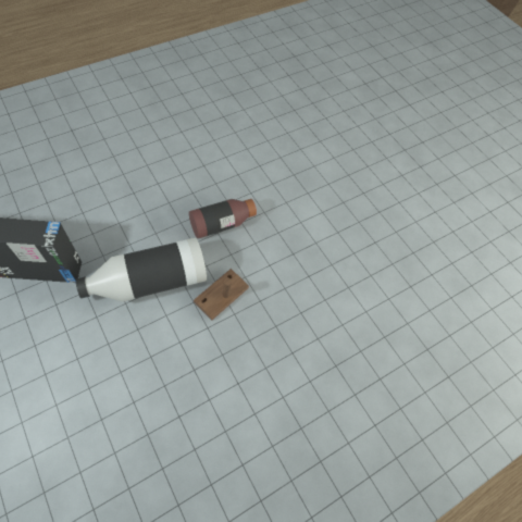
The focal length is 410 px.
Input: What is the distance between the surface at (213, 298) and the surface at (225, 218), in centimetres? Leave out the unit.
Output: 13.2
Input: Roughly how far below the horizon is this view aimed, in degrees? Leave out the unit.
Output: 62
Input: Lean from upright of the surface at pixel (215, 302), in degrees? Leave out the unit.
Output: 90
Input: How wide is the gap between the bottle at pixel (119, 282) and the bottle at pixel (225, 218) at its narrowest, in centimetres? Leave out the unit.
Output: 1.5
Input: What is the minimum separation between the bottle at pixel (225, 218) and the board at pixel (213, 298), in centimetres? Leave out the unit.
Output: 6.5
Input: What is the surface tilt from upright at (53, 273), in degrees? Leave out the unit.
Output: 0
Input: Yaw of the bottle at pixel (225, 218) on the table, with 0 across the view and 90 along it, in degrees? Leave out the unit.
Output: 24
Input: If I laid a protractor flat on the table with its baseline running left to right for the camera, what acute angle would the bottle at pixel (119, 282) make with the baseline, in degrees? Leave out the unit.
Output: 19
